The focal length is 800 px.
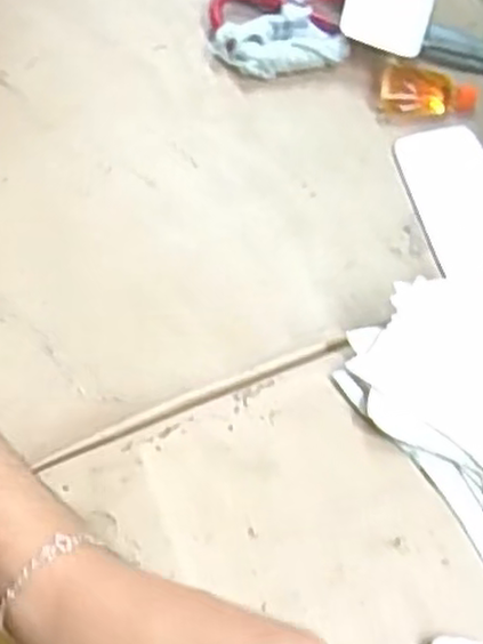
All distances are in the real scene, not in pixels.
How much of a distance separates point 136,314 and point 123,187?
0.086 metres

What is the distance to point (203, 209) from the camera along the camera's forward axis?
492 millimetres

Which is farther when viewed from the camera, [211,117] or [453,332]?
[211,117]

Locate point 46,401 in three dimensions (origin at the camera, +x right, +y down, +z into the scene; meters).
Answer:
(-0.110, 0.045, 0.443)

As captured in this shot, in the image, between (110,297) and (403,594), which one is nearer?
(403,594)

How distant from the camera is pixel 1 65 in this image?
53.4 cm

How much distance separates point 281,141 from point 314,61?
6.2 cm

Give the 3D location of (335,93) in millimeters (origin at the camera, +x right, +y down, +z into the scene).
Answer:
(60, -146, 534)

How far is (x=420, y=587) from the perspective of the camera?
0.371 meters

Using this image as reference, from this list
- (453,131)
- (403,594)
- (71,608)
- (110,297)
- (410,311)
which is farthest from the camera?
(453,131)

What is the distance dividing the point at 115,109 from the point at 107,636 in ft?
1.275

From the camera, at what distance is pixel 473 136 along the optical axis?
517 mm

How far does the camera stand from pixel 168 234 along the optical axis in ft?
1.595

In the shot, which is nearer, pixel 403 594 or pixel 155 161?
pixel 403 594

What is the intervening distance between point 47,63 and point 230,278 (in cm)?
19.7

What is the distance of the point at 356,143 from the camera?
1.691 feet

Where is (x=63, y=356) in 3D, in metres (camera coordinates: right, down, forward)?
(-0.102, 0.021, 0.455)

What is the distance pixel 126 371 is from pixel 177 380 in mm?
30

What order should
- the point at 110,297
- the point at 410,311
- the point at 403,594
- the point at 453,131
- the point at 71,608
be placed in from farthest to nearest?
the point at 453,131, the point at 110,297, the point at 410,311, the point at 403,594, the point at 71,608

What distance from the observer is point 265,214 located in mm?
491

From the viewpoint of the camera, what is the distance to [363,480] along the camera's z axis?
395 mm

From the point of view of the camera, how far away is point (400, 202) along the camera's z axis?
50.2 centimetres
